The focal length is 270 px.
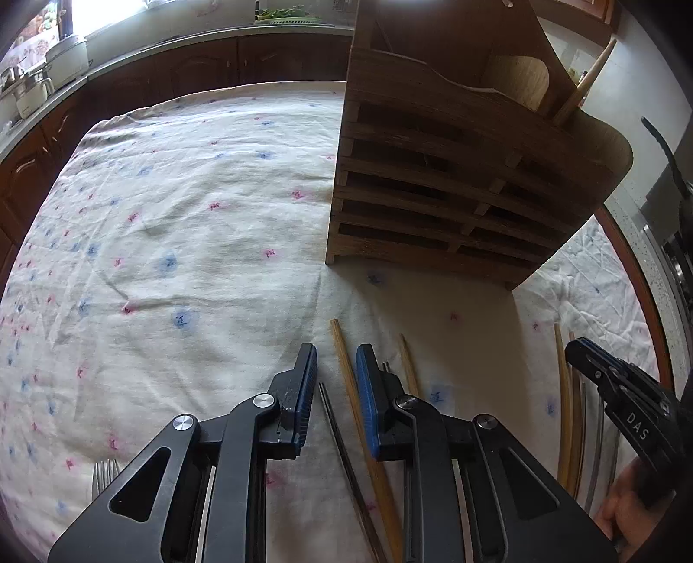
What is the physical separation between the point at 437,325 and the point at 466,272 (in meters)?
0.041

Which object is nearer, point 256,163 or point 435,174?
point 435,174

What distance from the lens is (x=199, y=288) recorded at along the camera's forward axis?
0.442 feet

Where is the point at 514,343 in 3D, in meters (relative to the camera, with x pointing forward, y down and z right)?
(0.142, 0.039, 0.118)

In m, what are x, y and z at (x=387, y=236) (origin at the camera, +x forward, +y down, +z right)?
(0.134, -0.025, 0.028)

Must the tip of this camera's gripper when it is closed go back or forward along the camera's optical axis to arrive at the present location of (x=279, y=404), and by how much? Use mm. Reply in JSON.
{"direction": "back", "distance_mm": 52}

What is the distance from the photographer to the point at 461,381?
0.126 m

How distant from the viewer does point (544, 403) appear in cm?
12.1

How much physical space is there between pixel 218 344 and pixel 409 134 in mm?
124

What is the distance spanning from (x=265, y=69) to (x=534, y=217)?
3.593 feet

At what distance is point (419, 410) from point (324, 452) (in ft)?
0.179

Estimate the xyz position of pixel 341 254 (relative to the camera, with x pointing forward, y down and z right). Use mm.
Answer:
(158, -17, 5)

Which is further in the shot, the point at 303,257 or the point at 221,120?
the point at 221,120

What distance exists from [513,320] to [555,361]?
5.1 centimetres

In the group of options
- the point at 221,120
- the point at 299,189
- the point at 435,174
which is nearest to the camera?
the point at 435,174

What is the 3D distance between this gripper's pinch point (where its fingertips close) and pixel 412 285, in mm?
62

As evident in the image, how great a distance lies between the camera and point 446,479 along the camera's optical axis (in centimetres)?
4.7

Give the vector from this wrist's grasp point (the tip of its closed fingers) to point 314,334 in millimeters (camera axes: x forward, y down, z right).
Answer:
(0, -10, -9)

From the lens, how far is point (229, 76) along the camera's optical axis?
755mm

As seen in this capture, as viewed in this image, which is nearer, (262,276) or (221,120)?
(262,276)

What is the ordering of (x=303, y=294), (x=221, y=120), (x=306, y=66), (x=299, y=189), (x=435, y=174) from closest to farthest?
(x=435, y=174), (x=303, y=294), (x=299, y=189), (x=221, y=120), (x=306, y=66)

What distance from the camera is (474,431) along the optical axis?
0.212 ft

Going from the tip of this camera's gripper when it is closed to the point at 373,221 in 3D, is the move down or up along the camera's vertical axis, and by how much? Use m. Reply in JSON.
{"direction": "up", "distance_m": 0.064}

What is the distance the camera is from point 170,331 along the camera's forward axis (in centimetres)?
12.0

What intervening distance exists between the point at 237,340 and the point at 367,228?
0.085 meters

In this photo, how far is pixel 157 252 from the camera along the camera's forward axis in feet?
0.468

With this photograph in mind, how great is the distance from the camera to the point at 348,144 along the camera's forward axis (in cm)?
8.9
